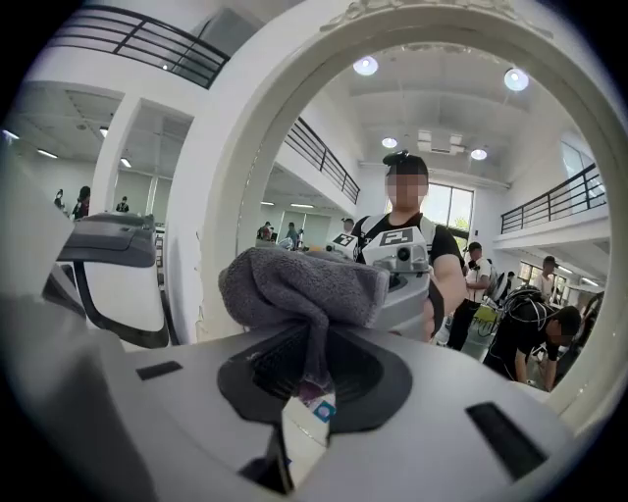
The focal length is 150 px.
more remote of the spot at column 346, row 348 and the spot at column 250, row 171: The spot at column 250, row 171
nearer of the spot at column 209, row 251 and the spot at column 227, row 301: The spot at column 227, row 301
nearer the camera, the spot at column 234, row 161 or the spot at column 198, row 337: The spot at column 234, row 161
